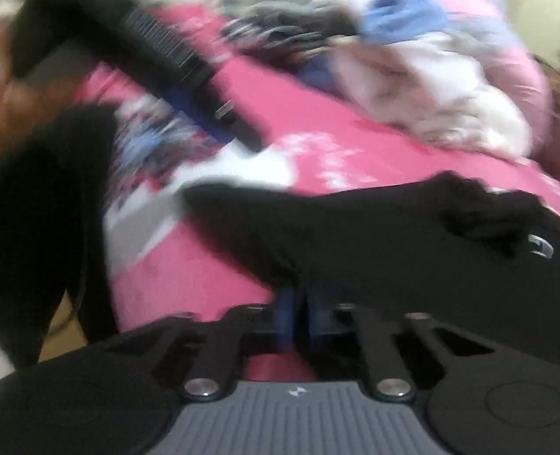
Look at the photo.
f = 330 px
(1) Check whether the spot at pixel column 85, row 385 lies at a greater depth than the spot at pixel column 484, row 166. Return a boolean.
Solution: False
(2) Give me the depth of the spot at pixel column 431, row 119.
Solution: Approximately 458 millimetres
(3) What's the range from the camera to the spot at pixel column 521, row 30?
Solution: Approximately 1372 millimetres
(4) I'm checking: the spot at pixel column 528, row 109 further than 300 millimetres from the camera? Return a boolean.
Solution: True
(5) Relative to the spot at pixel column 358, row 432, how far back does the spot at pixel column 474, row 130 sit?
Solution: Approximately 445 millimetres
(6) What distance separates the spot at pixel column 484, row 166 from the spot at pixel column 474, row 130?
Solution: Approximately 75 millimetres
